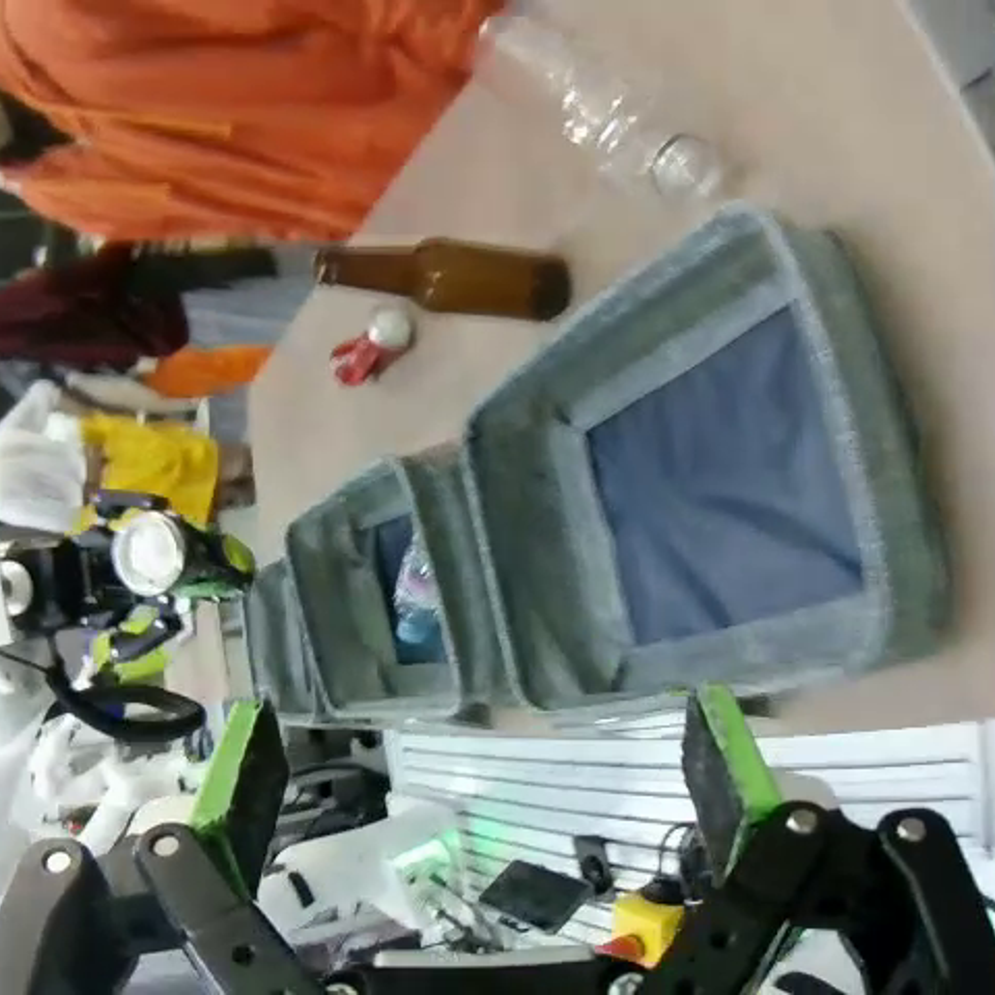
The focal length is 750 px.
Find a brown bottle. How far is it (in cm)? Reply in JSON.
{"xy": [446, 274], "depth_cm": 49.4}
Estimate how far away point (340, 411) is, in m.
0.941
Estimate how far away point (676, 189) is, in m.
0.395
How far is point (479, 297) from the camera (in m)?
0.517
